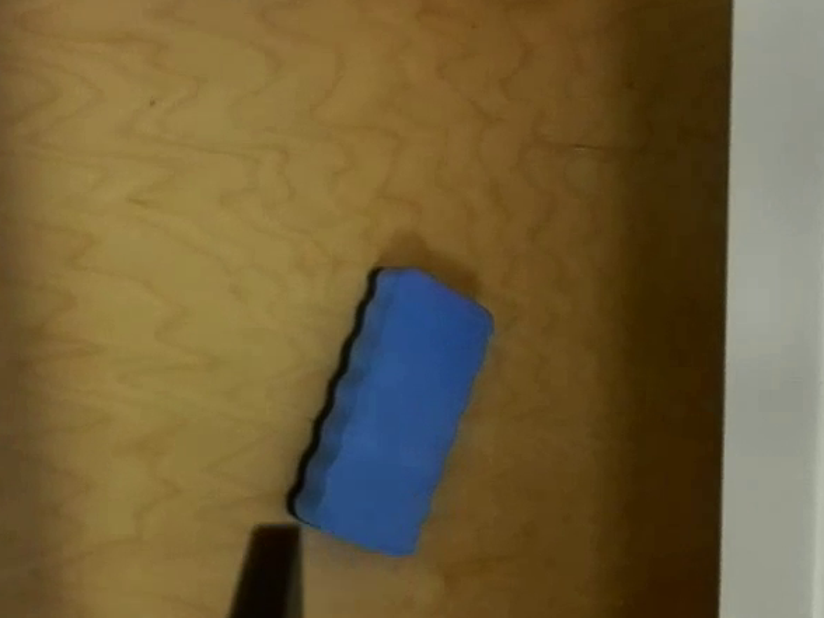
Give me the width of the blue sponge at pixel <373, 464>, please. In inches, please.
Around 2.1 in, I'd say.
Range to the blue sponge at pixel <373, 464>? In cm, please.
About 39.6 cm from the camera.
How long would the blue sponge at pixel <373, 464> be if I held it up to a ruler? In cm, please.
10.6 cm or so.
